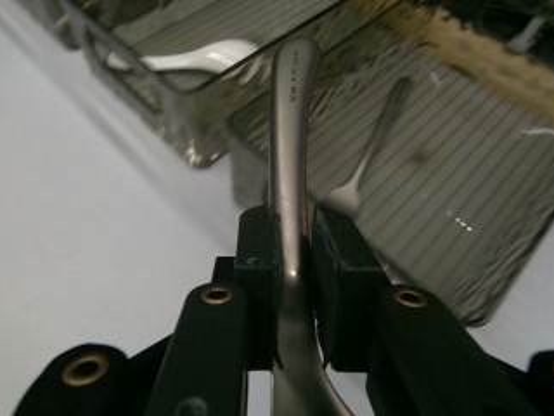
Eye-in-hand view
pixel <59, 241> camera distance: 0.238 meters
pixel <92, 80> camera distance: 0.310 meters
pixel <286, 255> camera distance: 0.092 meters
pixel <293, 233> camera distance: 0.094 meters
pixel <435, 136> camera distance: 0.305 meters
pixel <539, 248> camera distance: 0.265 meters
